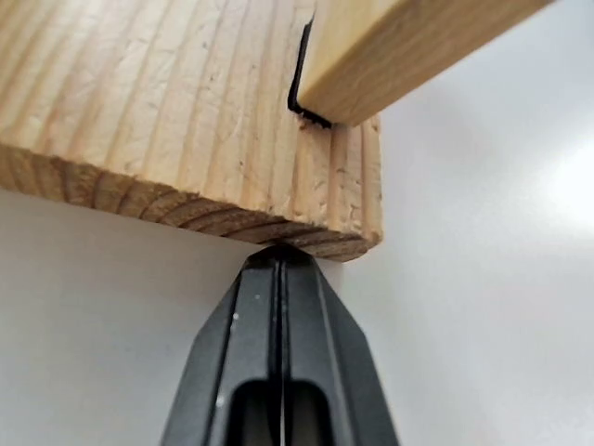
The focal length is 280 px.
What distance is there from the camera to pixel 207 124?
0.075 meters

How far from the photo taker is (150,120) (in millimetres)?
71

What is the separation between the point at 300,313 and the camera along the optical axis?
0.063 metres

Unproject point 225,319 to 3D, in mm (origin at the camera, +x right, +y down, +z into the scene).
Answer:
(-16, 19, 66)

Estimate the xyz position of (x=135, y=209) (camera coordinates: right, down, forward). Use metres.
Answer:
(-0.042, -0.008, 0.076)

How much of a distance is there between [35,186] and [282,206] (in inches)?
2.43

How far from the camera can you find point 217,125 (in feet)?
0.250

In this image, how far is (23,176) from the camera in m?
0.066

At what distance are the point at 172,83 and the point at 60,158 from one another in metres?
0.034

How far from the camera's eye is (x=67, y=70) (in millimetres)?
68

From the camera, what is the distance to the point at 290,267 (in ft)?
0.255

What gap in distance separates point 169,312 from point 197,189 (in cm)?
3.6

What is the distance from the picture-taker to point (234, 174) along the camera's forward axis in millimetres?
73

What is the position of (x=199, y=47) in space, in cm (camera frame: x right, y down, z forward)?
(-2.7, -5.5, 8.2)

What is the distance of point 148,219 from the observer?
0.081 metres

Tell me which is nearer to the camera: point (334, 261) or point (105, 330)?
point (105, 330)

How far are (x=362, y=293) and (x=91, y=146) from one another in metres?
0.088

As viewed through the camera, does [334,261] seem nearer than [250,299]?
No

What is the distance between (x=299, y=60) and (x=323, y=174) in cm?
3.8

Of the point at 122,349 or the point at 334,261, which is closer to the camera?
the point at 122,349

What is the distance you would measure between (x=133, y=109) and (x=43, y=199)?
35 millimetres
